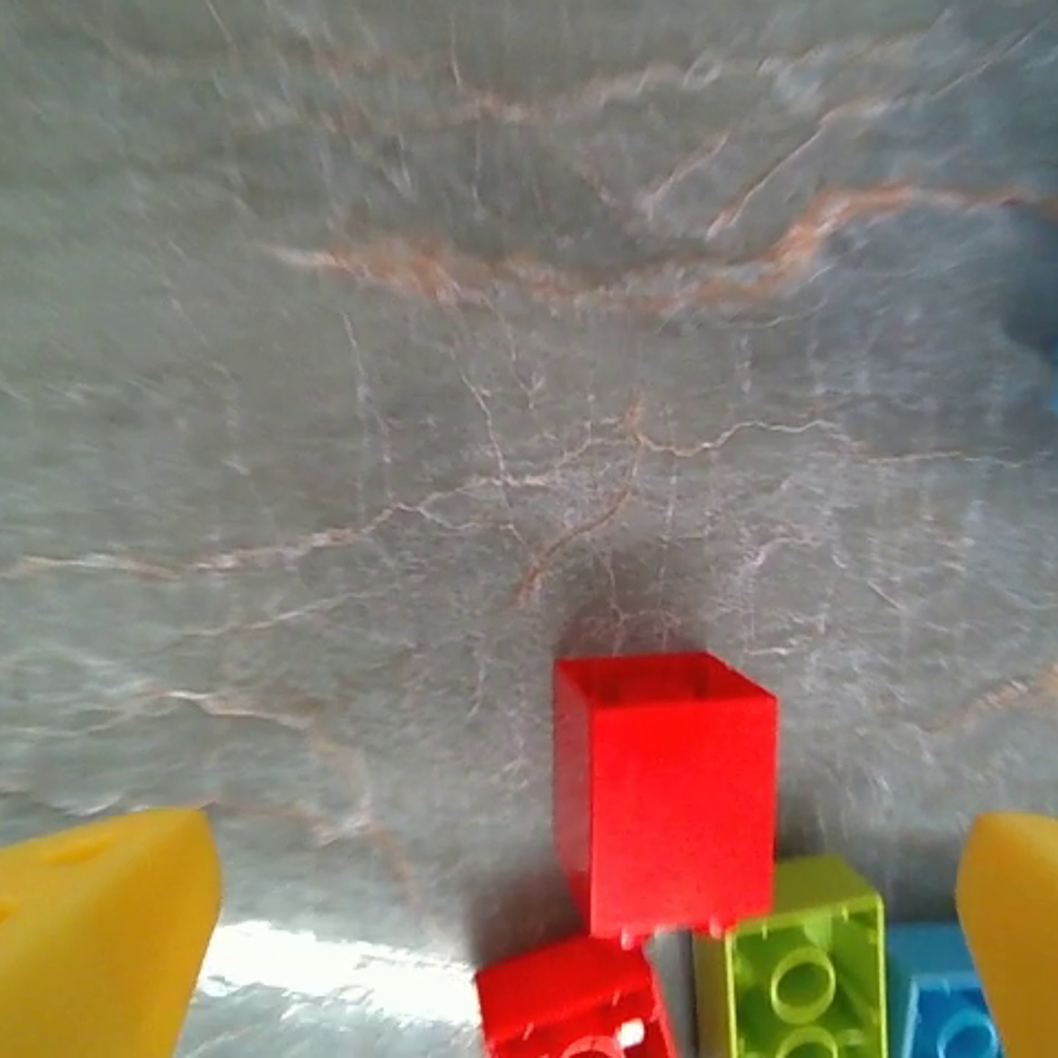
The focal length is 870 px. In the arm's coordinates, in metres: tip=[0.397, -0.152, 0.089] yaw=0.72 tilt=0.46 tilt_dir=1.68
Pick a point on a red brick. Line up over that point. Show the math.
Red brick: at (664, 781)
Spot straight below the gripper: (486, 687)
Gap right in the image ≈ 0.024 m
Gap up in the image ≈ -0.010 m
Image right, in the arm's axes = (cos(yaw), sin(yaw)) = (cos(0.72), sin(0.72)) = (0.752, 0.659)
Image up, in the arm's axes = (-sin(yaw), cos(yaw)) = (-0.659, 0.752)
Move = gap right * image right + gap up * image up = 0.024 * (0.752, 0.659) + (-0.010) * (-0.659, 0.752) = (0.025, 0.008) m
Goal = tip + move = (0.397, -0.152) + (0.025, 0.008) = (0.422, -0.144) m
Distance to move = sqrt(0.025^2 + 0.008^2) = 0.026 m
Lined up before the move (within 0.02 m)? 0.026 >= 0.02, so no
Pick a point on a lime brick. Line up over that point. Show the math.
Lime brick: at (790, 970)
Spot straight below the gripper: (486, 687)
Gap right in the image ≈ 0.055 m
Gap up in the image ≈ -0.057 m
Image right, in the arm's axes = (cos(yaw), sin(yaw)) = (cos(0.72), sin(0.72)) = (0.752, 0.659)
Image up, in the arm's axes = (-sin(yaw), cos(yaw)) = (-0.659, 0.752)
Move = gap right * image right + gap up * image up = 0.055 * (0.752, 0.659) + (-0.057) * (-0.659, 0.752) = (0.079, -0.007) m
Goal = tip + move = (0.397, -0.152) + (0.079, -0.007) = (0.476, -0.159) m
Distance to move = sqrt(0.079^2 + (-0.007)^2) = 0.079 m
Lined up before the move (within 0.02 m)? 0.079 >= 0.02, so no
